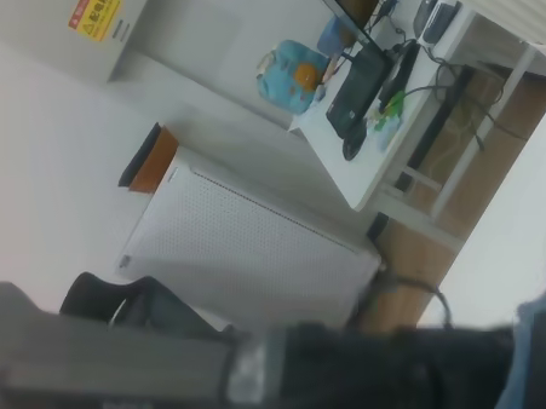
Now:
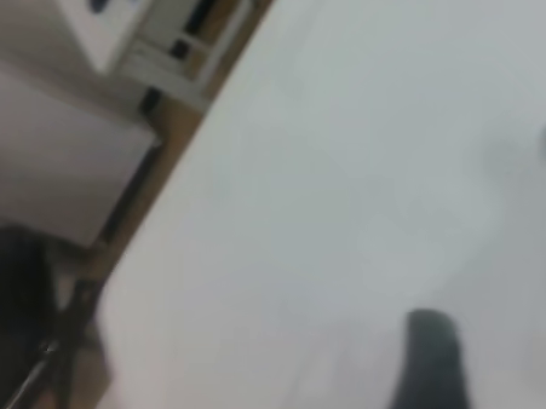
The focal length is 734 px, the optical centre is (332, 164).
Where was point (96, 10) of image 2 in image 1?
[349, 157]
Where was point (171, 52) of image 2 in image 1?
[396, 185]
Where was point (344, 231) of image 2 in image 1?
out of view
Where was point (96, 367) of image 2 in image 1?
out of view
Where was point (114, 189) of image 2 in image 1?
[345, 310]
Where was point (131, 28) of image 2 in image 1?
[380, 172]
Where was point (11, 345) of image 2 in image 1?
out of view
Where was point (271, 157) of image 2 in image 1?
[521, 282]
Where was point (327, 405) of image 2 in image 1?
out of view
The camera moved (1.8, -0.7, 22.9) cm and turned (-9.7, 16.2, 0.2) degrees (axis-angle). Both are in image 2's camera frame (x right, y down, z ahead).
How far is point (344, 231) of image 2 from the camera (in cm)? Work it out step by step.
Match in image 1: out of view, so can't triangulate
Depth by eye: about 42.9 cm
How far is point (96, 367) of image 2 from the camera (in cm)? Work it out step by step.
Match in image 1: out of view, so can't triangulate
Depth by eye: about 253.6 cm
